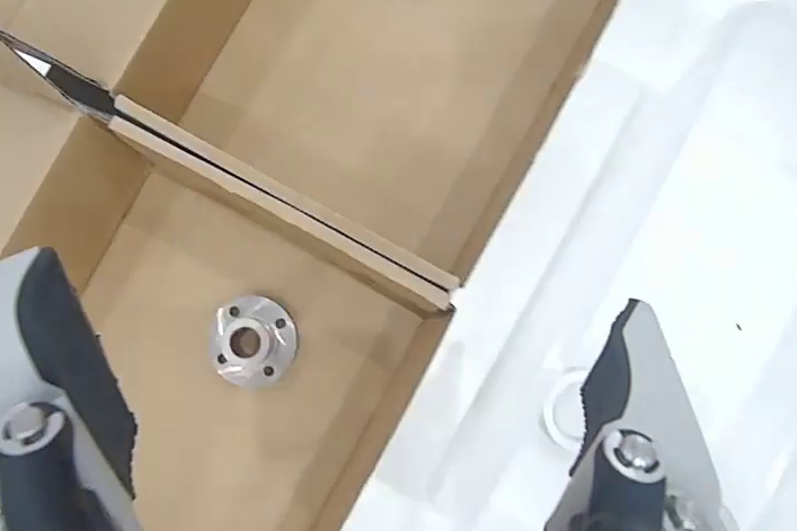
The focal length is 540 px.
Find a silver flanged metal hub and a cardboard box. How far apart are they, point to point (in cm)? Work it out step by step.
Silver flanged metal hub: pixel (254, 335), depth ≈ 33.1 cm
Cardboard box: pixel (319, 136), depth ≈ 34.6 cm
Gap across the image ≈ 13.1 cm
Depth gap = 34.6 - 33.1 = 1.5 cm
Total distance = √(gap across the image² + depth gap²) = √(13.1² + 1.5²) = 13.2 cm
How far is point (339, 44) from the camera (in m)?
0.350
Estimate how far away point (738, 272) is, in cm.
32.5
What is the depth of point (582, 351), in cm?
32.7
